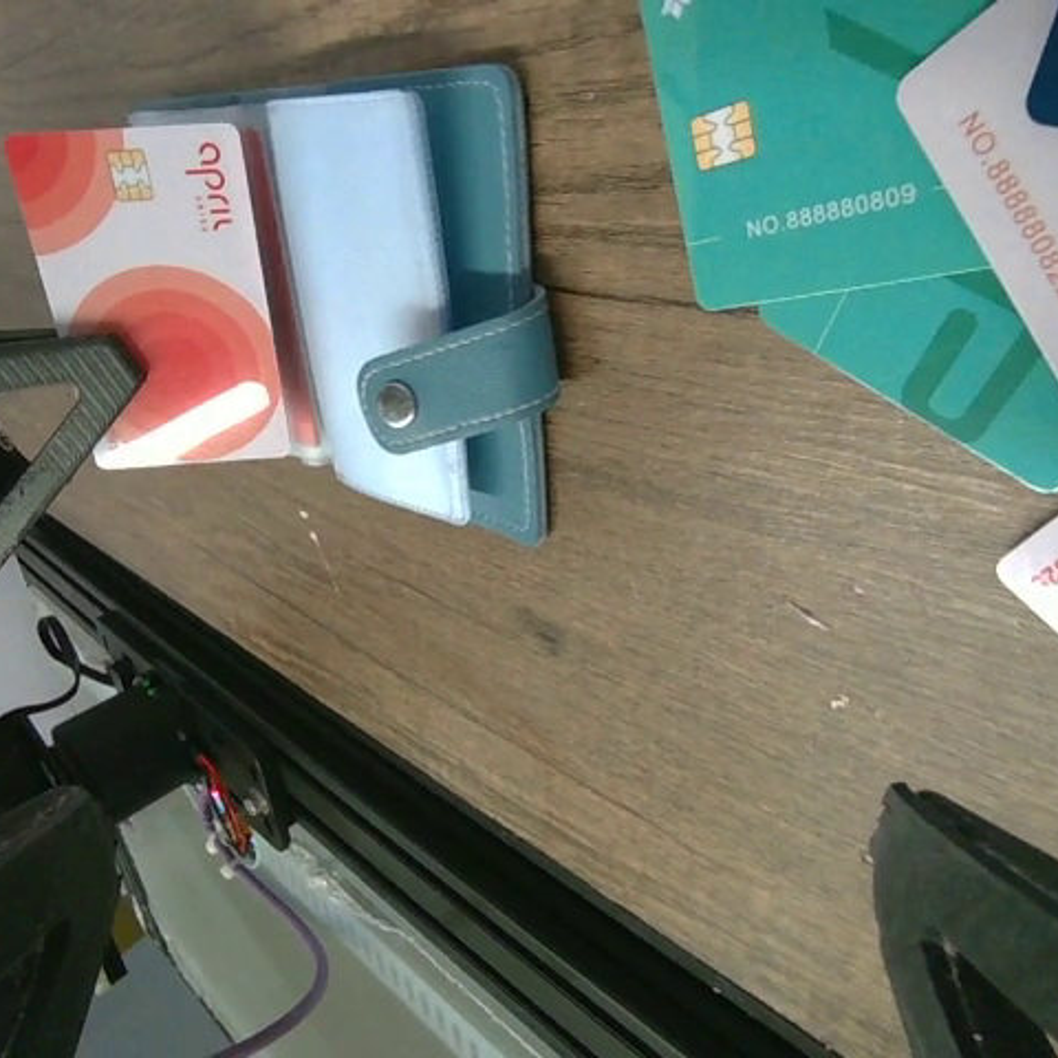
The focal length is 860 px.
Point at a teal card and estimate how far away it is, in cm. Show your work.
Pixel: (942, 347)
Opposite edges: (908, 409), (991, 274)
Size in pixels = √((991 − 908)² + (409 − 274)²) = 158 px
Physical size ≈ 2.3 cm
Depth = focal length × physical size ÷ size in pixels = 860 × 2.3 ÷ 158 = 12.5 cm
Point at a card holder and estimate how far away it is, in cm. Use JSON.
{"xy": [477, 386], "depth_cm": 17.6}
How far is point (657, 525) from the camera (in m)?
0.183
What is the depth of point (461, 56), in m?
0.171
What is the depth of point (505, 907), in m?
0.305
